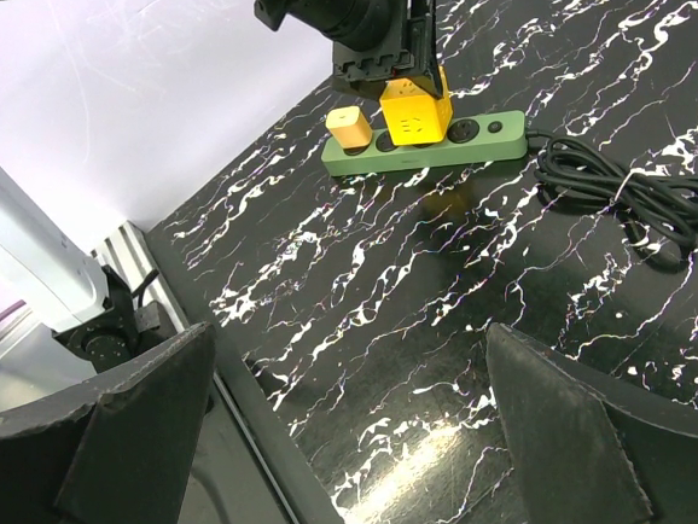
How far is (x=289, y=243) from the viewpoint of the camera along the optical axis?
1.956 ft

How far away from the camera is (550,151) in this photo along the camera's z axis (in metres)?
0.485

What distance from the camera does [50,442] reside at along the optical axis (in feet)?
0.230

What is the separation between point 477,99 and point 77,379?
0.637m

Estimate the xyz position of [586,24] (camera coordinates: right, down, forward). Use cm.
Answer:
(29.7, -29.7, 58.9)

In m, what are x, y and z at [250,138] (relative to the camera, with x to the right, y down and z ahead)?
(-0.166, -0.209, 0.805)

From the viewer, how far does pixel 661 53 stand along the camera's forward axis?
519mm

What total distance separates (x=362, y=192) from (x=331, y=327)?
0.182 metres

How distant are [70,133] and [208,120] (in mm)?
195

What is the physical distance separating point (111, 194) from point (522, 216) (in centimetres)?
61.1

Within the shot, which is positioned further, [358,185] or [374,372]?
[358,185]

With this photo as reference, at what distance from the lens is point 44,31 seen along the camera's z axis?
1.931 feet

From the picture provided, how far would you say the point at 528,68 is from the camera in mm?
591

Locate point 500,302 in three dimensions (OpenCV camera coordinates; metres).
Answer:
(0.142, 0.038, 0.441)

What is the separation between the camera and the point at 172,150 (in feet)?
2.472

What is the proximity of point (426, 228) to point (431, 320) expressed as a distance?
0.369 ft

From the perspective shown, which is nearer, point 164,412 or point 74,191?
point 164,412

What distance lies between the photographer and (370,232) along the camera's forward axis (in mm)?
552

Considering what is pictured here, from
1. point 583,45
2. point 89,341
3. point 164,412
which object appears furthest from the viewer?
point 583,45

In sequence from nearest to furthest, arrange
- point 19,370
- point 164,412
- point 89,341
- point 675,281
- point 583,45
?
point 164,412
point 675,281
point 89,341
point 583,45
point 19,370

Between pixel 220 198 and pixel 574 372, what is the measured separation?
662 millimetres

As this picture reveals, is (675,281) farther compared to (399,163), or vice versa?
(399,163)

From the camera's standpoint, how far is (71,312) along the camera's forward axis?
1.420ft
